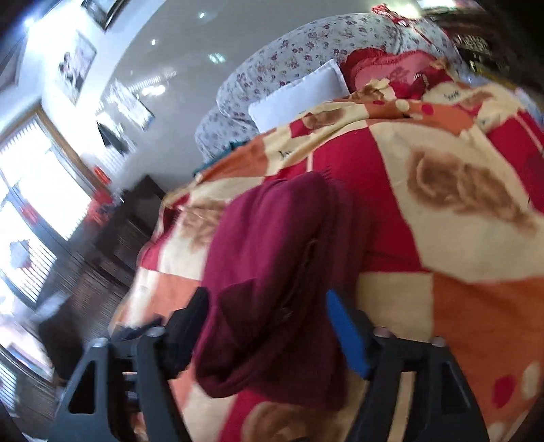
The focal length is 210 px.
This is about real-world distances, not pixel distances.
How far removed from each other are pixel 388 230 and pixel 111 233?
1800mm

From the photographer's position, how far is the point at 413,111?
31.2 centimetres

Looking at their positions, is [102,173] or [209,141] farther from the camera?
[102,173]

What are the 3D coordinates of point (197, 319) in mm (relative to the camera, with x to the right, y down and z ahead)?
(-34, 40, 90)

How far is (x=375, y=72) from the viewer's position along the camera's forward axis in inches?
18.52

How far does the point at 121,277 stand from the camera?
1931 mm

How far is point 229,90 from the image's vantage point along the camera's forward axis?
2.532 feet

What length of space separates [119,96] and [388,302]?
1.967 m

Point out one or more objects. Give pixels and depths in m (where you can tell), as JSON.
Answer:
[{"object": "garment", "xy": [272, 272]}, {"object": "dark dresser", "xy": [126, 218], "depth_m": 1.487}]

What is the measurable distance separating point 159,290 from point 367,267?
438mm

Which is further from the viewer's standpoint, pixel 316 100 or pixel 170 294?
pixel 316 100

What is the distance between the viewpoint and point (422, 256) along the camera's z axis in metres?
0.146

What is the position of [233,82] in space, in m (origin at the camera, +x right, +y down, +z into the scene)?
(-0.156, -0.680, 0.748)

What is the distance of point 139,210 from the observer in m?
2.087

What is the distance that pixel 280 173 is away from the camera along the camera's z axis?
42.7cm

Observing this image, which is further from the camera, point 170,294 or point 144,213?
point 144,213

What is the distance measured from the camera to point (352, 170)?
27.7cm

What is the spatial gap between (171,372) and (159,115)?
5.396ft
